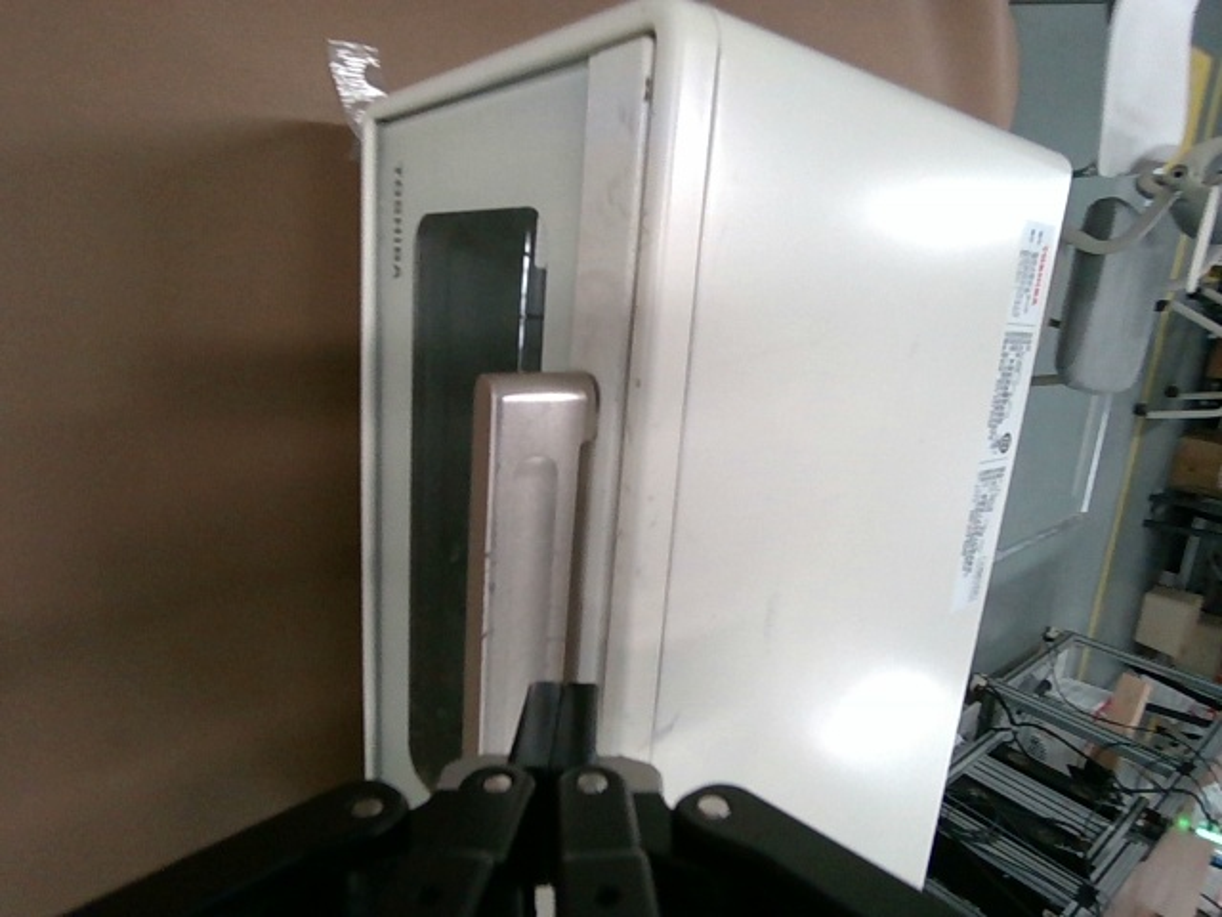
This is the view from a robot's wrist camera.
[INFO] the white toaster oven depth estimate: 16.7 centimetres.
